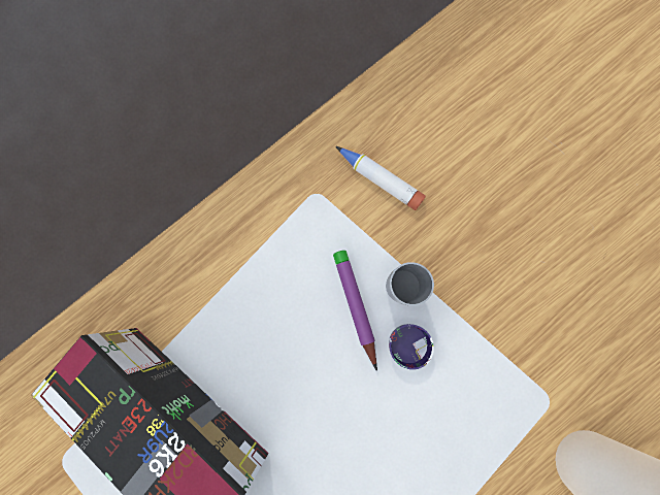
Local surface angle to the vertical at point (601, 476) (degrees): 5°
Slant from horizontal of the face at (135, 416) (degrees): 0°
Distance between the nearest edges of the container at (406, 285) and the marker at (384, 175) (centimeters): 5.2 cm
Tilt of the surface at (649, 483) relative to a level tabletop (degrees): 85°
